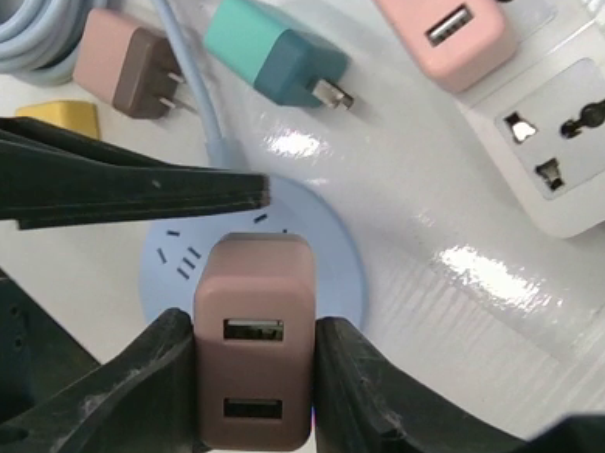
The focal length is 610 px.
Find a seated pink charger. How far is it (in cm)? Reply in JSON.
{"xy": [442, 3], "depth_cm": 16.4}
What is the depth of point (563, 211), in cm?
19.9
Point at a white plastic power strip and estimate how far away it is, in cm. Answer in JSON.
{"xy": [557, 90], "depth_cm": 19.4}
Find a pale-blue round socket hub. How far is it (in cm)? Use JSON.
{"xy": [340, 276], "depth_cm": 25.1}
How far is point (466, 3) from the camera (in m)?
0.16
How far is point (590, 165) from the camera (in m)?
0.19
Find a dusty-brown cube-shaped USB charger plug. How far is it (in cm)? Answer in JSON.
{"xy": [258, 332], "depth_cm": 12.8}
